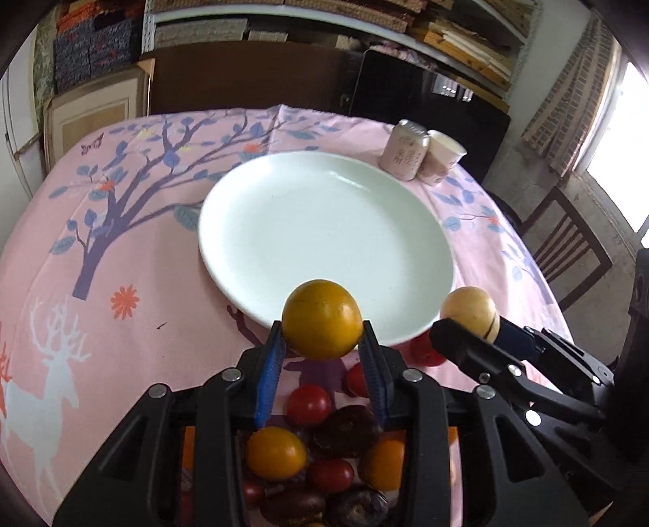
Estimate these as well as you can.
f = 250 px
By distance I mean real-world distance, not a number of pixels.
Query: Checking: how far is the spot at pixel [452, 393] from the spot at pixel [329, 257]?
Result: Looks like 7.2 inches.
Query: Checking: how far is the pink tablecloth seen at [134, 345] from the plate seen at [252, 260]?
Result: Looks like 5.0 inches.
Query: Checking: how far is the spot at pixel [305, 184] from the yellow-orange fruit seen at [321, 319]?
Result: Looks like 9.1 inches.
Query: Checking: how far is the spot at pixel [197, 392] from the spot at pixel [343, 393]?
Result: Looks like 4.9 inches.
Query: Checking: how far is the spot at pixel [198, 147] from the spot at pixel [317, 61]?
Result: Looks like 31.8 inches.
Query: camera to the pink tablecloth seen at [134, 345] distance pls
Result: 5.9 inches.
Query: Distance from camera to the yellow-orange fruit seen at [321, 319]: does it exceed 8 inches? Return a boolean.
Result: False
